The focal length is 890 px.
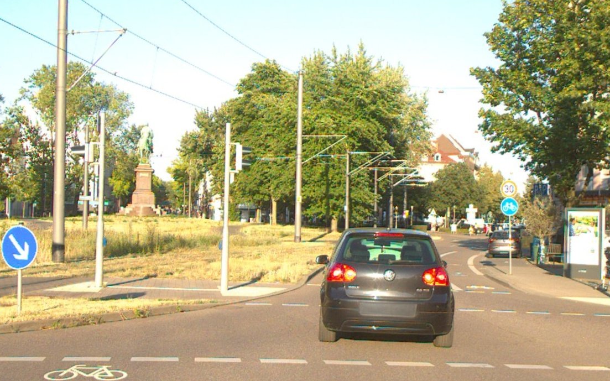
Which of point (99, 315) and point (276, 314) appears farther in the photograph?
point (276, 314)

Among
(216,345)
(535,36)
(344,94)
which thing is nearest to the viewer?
(216,345)

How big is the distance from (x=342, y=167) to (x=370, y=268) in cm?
6755

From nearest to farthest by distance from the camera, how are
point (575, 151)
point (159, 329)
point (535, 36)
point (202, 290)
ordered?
point (159, 329) < point (202, 290) < point (535, 36) < point (575, 151)

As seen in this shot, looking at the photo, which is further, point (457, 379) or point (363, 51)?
point (363, 51)

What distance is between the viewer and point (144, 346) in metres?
10.3

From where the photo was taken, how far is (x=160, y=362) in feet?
30.3

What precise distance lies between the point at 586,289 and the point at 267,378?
59.1ft

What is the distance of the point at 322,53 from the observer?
78.7 metres

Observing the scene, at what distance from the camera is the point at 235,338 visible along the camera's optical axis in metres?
11.3

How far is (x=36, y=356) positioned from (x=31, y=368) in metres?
0.84

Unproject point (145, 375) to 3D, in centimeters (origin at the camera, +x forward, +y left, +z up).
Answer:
(843, 151, -167)

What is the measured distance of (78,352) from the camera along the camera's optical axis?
987 cm

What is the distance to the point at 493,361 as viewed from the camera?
33.1 ft

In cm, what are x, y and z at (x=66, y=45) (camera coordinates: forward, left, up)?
(2843, 757, 440)

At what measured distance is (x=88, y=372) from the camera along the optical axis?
336 inches

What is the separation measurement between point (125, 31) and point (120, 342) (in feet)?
61.5

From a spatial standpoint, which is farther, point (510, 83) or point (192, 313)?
point (510, 83)

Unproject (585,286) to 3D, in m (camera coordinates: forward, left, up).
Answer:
(25.42, -8.01, -2.60)

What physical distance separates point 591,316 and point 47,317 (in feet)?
32.7

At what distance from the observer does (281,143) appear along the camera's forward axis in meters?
79.1

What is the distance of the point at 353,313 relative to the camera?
10.6 m

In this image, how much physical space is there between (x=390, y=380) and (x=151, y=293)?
32.0 ft
